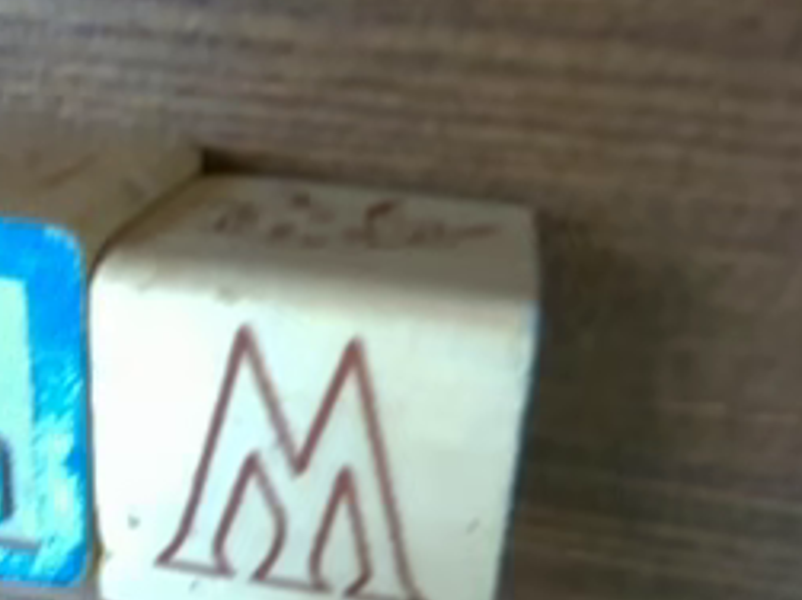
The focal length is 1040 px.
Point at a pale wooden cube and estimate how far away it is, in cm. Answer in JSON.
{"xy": [314, 311], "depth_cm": 6.8}
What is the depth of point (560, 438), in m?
0.101
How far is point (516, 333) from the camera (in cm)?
6.7
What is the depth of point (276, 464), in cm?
7.3
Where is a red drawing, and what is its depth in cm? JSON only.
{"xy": [292, 569], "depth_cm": 7.6}
